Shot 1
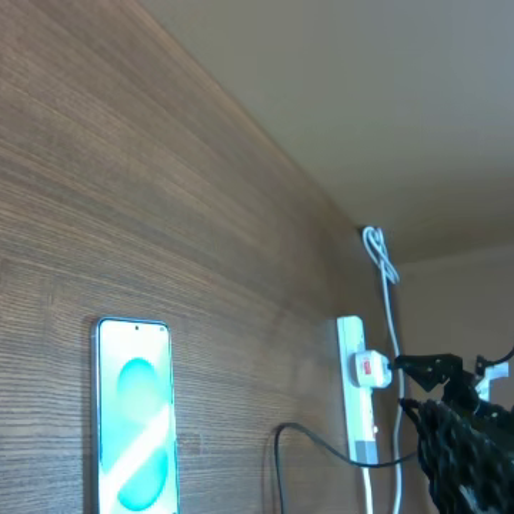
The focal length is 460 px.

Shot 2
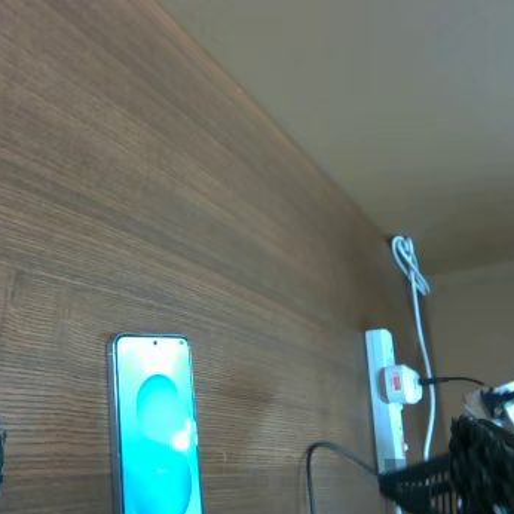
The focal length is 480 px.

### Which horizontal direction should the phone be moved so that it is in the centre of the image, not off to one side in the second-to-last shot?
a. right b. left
a. right

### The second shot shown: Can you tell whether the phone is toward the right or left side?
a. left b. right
a. left

